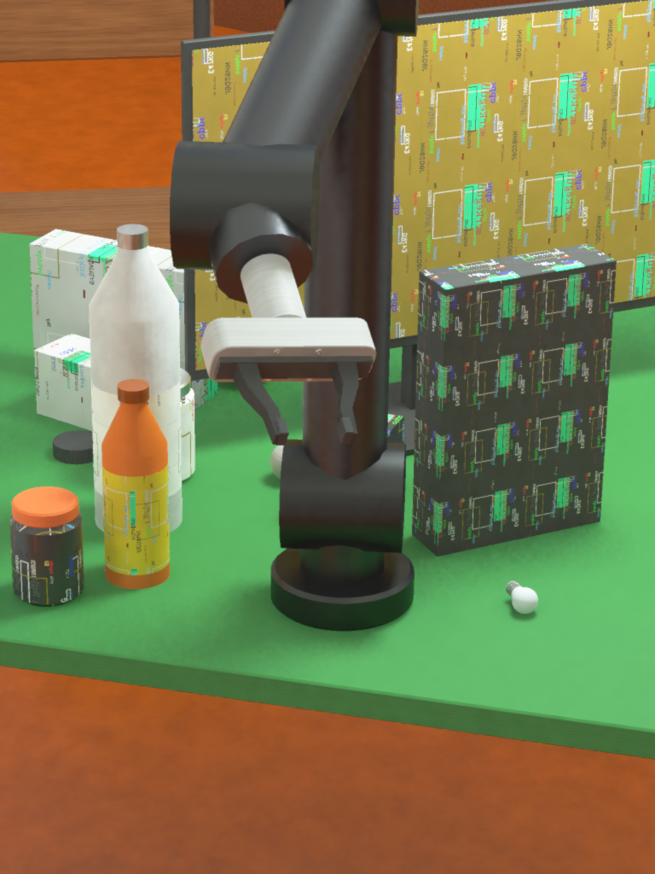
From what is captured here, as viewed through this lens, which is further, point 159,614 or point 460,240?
point 460,240

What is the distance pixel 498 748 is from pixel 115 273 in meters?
1.29

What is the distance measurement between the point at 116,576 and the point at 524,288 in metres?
0.48

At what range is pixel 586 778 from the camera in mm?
3402

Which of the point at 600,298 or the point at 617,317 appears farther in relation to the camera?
the point at 617,317

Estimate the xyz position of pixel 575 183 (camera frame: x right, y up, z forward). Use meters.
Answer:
(0.271, 0.278, 2.734)

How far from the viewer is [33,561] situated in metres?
2.34

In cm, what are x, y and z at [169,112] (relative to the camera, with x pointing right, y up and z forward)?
(-39.2, 80.5, 619.8)

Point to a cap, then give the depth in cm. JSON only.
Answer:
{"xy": [73, 447], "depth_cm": 265.4}

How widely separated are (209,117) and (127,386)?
33.4cm

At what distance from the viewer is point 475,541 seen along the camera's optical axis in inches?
97.63

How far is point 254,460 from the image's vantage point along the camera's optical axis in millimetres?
2668

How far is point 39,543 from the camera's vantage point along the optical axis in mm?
2329

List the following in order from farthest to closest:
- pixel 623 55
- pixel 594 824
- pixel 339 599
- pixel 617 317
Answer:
pixel 594 824 → pixel 617 317 → pixel 623 55 → pixel 339 599

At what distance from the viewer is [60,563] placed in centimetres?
234.2

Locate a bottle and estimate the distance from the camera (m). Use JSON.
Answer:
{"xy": [136, 492], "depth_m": 2.355}

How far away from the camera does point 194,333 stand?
2.61 meters

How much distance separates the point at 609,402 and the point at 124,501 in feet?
2.28

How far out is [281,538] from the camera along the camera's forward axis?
7.585ft
